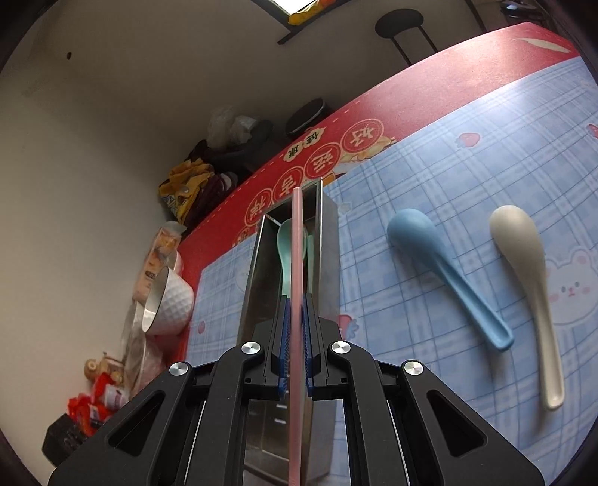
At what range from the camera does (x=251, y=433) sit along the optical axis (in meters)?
0.18

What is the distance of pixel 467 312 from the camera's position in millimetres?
118

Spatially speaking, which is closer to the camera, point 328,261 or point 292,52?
point 328,261

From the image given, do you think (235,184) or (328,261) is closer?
(328,261)

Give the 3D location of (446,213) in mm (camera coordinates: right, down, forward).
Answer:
(125, -29, 160)

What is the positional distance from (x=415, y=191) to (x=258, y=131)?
2.895 ft

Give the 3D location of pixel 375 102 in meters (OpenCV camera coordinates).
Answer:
(0.133, -0.243, 0.312)

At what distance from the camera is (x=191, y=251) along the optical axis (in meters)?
0.59

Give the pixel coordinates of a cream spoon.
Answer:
[527, 269]

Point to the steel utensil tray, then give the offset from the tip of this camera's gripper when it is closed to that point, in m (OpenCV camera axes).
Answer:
(329, 239), offset (0.031, -0.045, 0.084)

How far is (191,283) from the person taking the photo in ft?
1.57

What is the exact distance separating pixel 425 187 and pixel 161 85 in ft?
4.26

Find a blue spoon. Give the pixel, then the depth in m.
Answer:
(444,272), 0.135 m

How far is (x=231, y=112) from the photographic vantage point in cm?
85.6

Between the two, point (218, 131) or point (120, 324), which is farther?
point (218, 131)

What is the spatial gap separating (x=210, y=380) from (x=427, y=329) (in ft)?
0.45

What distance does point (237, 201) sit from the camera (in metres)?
0.50

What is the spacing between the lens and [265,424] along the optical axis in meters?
0.18

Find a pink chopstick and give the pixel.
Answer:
[296,239]

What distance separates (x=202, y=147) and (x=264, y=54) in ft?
1.79

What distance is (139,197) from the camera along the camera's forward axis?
81.2 centimetres
